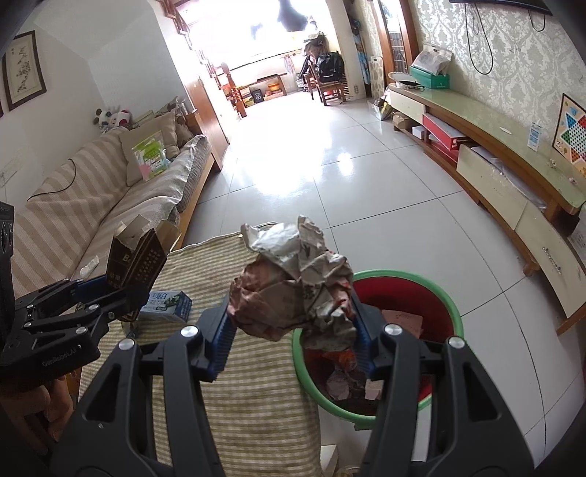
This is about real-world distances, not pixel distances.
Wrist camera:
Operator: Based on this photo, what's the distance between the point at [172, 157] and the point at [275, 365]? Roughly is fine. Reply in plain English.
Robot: Close to 5 feet.
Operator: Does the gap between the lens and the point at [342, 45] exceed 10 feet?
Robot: no
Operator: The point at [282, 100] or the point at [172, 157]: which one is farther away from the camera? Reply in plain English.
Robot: The point at [282, 100] sits farther back.
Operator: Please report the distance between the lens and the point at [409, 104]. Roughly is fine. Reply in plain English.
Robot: Around 4 feet.
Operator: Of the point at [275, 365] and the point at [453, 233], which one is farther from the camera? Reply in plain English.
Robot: I'd go with the point at [453, 233].
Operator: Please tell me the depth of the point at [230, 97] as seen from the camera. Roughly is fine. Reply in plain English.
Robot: Close to 10 feet.
